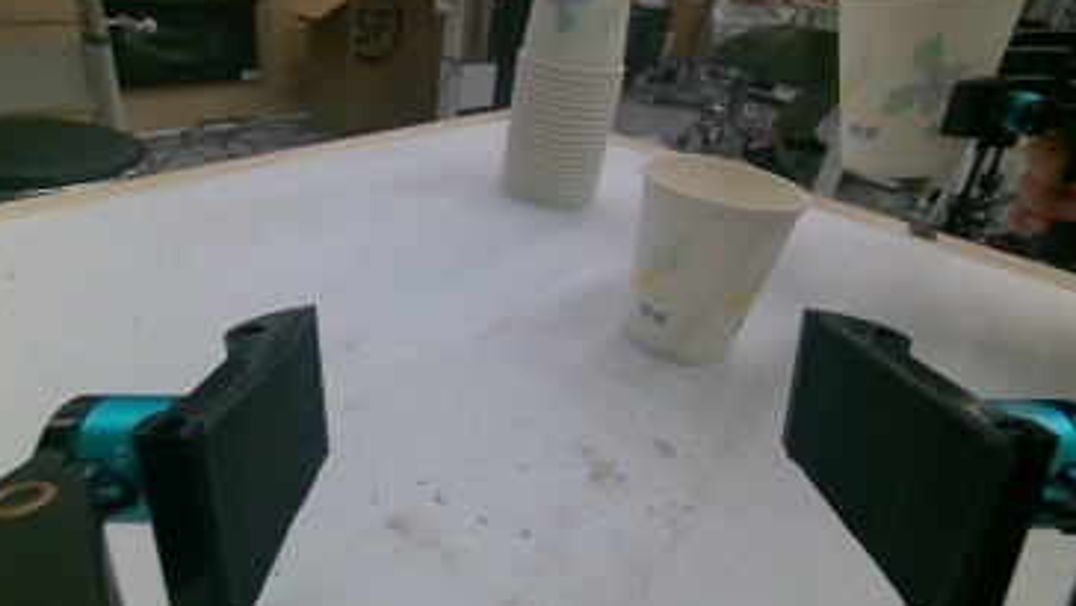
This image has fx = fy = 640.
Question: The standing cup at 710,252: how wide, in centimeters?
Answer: around 5.9cm

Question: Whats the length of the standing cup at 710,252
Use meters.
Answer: around 0.097m

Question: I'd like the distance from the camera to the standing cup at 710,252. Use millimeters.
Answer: around 267mm

